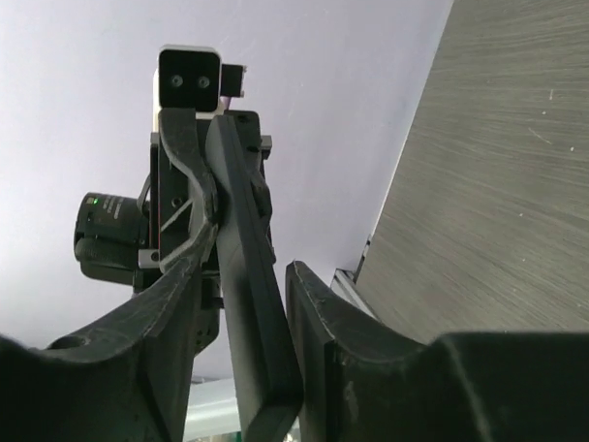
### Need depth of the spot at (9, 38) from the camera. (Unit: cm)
Close to 57.2 centimeters.

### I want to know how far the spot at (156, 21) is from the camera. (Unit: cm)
About 60.9 centimeters from the camera.

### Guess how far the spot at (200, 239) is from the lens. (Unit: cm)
About 17.8 centimeters from the camera.

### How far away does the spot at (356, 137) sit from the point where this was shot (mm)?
It's about 733 millimeters away.

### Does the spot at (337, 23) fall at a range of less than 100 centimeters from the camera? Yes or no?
yes

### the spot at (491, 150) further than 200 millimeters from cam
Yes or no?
yes

